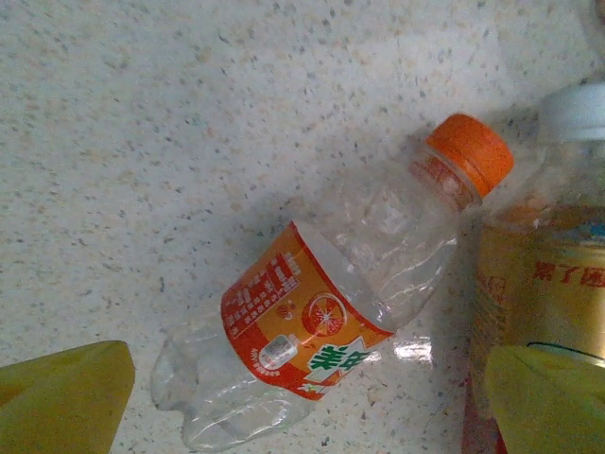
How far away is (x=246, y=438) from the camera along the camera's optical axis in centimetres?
14.0

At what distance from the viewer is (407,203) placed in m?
0.122

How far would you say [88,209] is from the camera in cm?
18.4

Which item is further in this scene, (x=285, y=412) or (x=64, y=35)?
(x=64, y=35)

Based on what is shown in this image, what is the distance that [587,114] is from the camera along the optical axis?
0.110 meters

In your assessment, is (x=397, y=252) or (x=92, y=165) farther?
(x=92, y=165)

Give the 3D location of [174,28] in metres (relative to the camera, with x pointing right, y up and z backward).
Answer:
(-0.057, 0.088, -0.162)

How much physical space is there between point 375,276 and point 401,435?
0.392 ft

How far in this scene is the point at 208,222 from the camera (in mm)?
178

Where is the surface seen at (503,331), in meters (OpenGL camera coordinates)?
(0.069, -0.036, -0.125)

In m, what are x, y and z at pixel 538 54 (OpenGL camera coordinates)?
(0.095, 0.070, -0.147)

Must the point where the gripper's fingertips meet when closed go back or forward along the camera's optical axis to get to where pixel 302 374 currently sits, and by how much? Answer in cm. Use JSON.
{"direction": "forward", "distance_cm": 3.1}

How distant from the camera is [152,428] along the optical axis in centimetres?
20.6

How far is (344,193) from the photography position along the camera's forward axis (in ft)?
0.550

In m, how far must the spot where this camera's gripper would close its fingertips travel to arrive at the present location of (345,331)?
0.027

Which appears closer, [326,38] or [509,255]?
[509,255]

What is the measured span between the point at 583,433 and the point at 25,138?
0.764ft

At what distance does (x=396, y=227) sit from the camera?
0.119m

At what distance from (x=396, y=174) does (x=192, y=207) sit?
9.9 centimetres

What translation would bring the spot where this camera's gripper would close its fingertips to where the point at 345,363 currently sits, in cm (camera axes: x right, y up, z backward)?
(1.4, -1.3, -3.4)

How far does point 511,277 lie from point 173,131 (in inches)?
5.97

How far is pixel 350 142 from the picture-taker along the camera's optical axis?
0.534 ft

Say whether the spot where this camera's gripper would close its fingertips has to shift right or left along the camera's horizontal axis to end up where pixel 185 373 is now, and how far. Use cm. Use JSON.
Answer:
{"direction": "left", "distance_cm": 4.3}

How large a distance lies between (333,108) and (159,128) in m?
0.081

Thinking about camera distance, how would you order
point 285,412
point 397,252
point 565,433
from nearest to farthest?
point 565,433
point 397,252
point 285,412

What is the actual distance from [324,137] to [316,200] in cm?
2.9

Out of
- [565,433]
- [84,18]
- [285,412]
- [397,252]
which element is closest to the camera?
[565,433]
